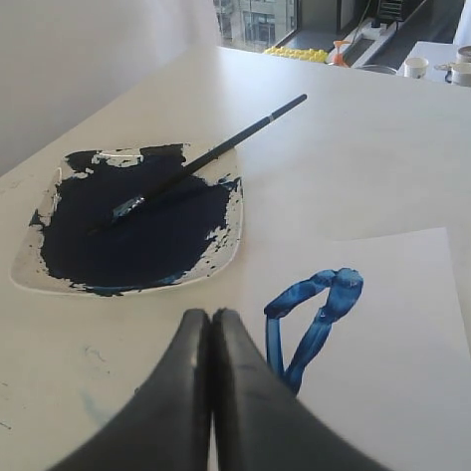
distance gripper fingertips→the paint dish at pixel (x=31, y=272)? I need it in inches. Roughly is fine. Around 16in to the paint dish at pixel (x=31, y=272).
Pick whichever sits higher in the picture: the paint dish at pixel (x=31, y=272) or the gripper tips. The paint dish at pixel (x=31, y=272) is higher in the picture.
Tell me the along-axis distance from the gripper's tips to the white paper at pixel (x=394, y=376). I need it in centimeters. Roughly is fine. 20cm forward.
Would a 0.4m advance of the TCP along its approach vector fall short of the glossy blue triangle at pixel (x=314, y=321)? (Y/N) N
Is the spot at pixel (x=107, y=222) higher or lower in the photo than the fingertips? In the photo, the spot at pixel (x=107, y=222) appears higher than the fingertips.
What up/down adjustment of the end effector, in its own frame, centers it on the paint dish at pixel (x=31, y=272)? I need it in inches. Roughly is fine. Move the gripper 6in down.
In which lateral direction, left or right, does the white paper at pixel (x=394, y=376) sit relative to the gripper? Looks like right.
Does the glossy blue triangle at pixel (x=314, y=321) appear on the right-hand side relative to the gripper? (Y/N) Y
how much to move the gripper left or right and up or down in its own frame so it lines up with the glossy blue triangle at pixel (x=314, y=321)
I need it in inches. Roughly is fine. Shift 4in right and 6in down.
